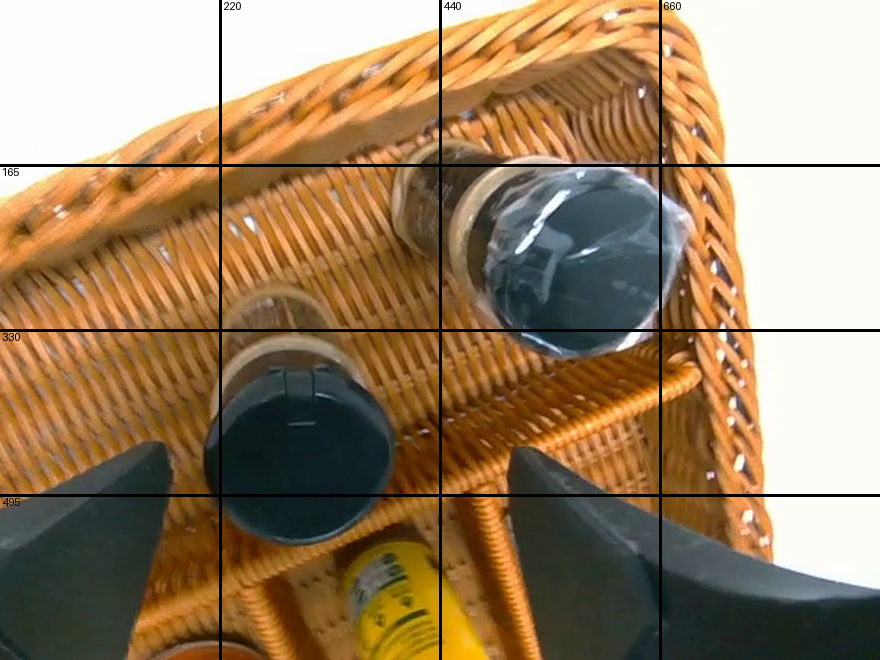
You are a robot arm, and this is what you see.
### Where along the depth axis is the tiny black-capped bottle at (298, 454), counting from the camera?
5.1 in

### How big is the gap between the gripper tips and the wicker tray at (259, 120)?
3.5 in

